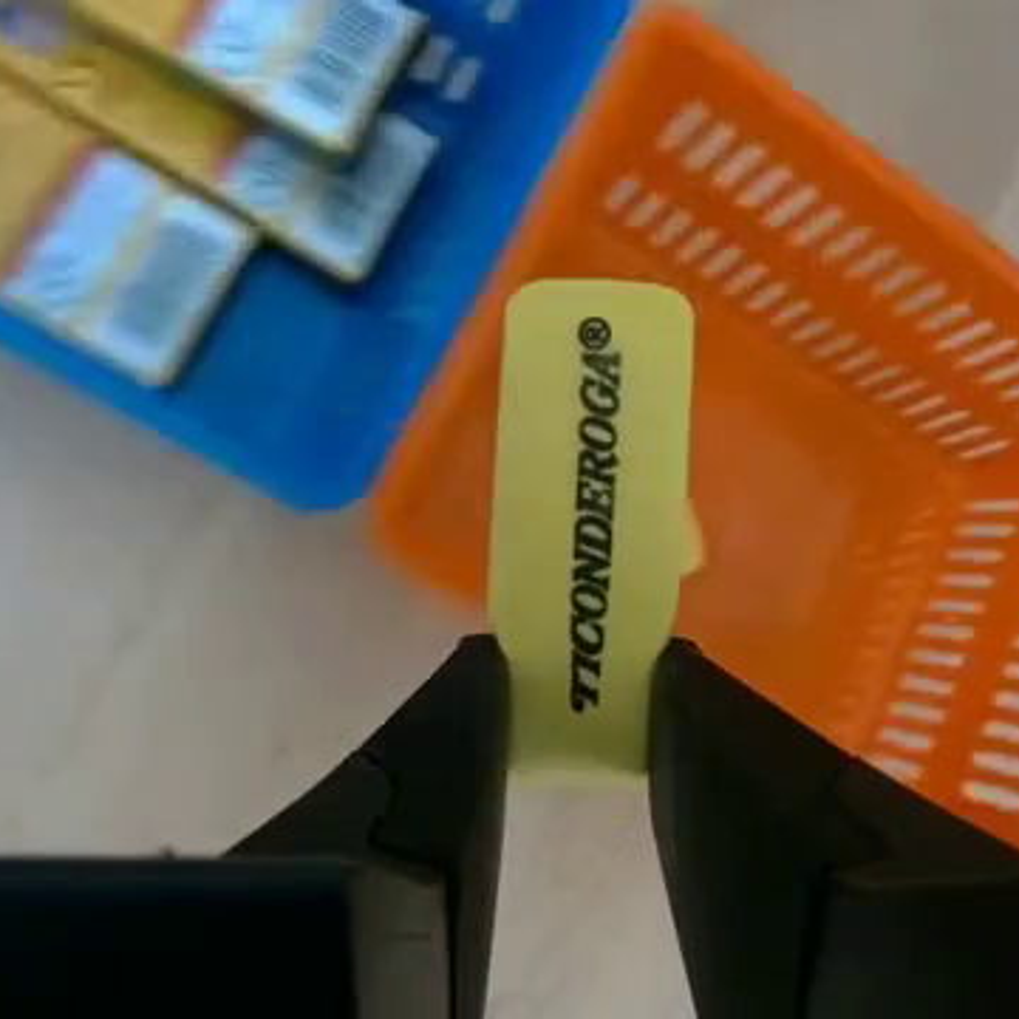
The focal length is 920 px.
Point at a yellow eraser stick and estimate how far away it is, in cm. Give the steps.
Location: (593, 542)
Opposite edges: (594, 281), (594, 771)
Size in pixels = 771 − 281 = 490 px
Actual size ≈ 5.4 cm
Distance from the camera = focal length × actual size / size in pixels = 920 × 5.4 / 490 = 10.1 cm
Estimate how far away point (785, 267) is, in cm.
20.7
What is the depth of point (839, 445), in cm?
23.6
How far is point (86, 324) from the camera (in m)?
0.172
